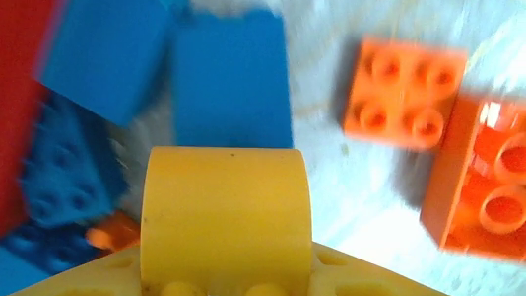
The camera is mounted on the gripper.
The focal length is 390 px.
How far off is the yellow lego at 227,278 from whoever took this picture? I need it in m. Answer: 0.068m
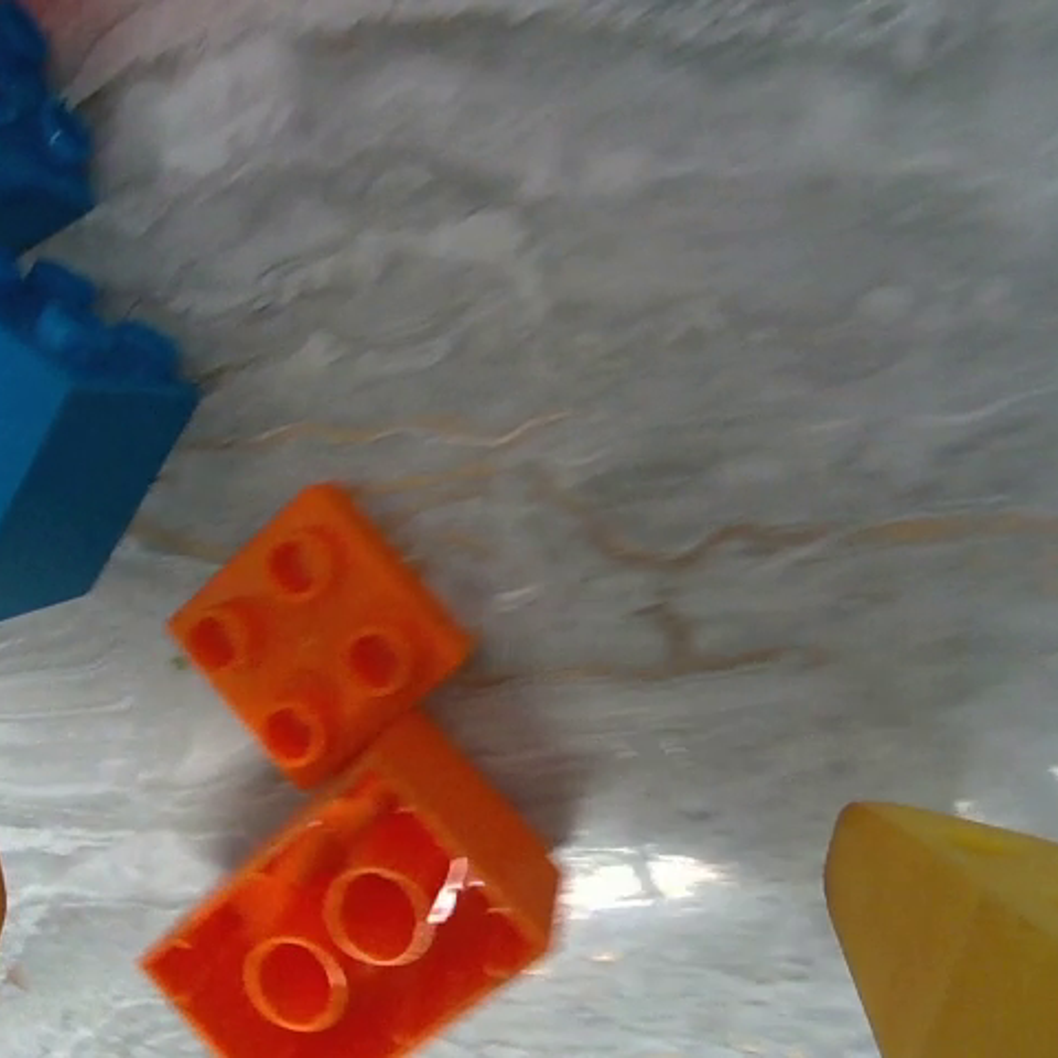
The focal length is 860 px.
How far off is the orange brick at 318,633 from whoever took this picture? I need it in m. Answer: 0.117m
